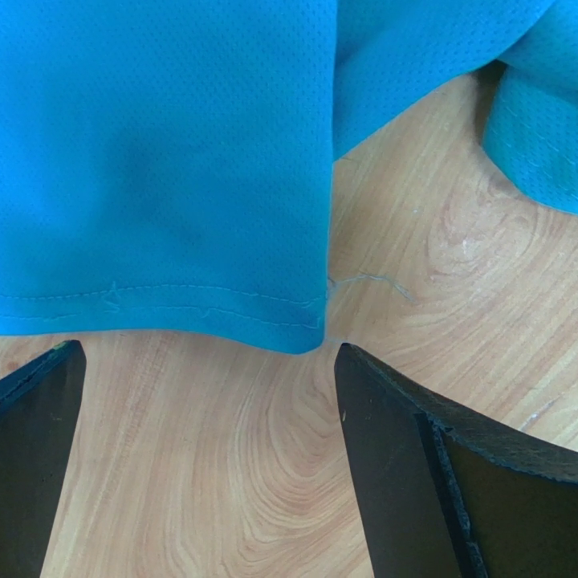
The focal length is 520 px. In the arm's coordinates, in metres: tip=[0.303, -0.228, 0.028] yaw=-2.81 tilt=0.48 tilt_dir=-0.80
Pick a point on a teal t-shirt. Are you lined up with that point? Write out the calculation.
Teal t-shirt: at (52, 157)
Going straight down, the gripper lands at: (223, 328)
Error right in the picture: about -0.047 m
Error up in the picture: about 0.054 m
Picture right, in the arm's axes = (cos(yaw), sin(yaw)) = (cos(-2.81), sin(-2.81)) = (-0.946, -0.326)
Picture up, in the arm's axes = (-sin(yaw), cos(yaw)) = (0.326, -0.946)
Move = error right * picture right + error up * picture up = -0.047 * (-0.946, -0.326) + 0.054 * (0.326, -0.946) = (0.062, -0.036) m
New position = tip + move = (0.303, -0.228) + (0.062, -0.036) = (0.365, -0.264) m
Length of the move = sqrt(0.062^2 + (-0.036)^2) = 0.072 m
Lined up (within 0.02 m)? 0.072 >= 0.02, so no
